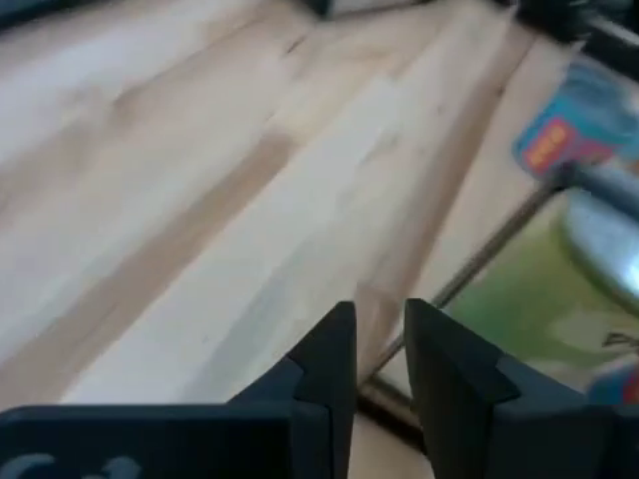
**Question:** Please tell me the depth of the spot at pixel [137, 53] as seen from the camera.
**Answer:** 36.7 cm.

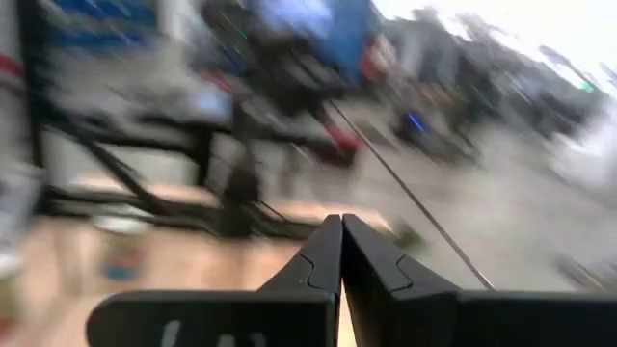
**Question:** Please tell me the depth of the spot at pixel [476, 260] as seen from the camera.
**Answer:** 236.0 cm.

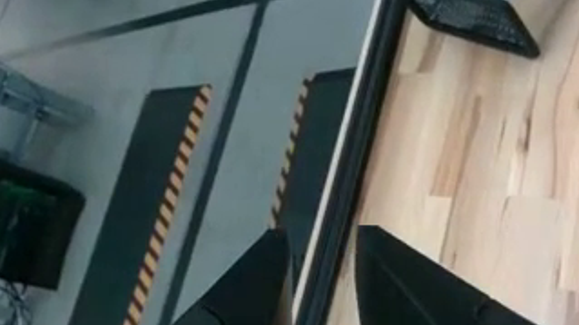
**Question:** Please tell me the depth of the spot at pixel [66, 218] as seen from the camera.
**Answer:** 280.7 cm.

